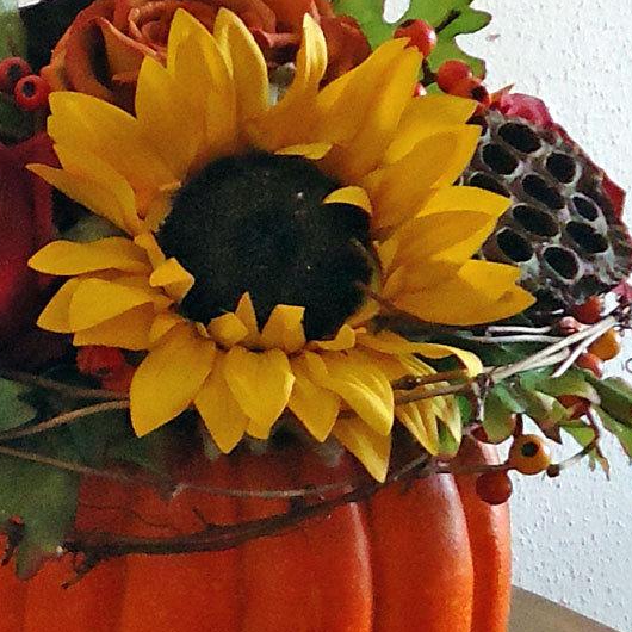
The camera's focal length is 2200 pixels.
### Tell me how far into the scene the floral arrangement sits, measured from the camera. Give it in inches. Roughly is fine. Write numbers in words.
twenty-seven inches

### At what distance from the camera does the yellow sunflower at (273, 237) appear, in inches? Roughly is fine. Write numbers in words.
twenty-seven inches

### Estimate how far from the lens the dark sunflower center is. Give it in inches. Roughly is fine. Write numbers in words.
twenty-seven inches

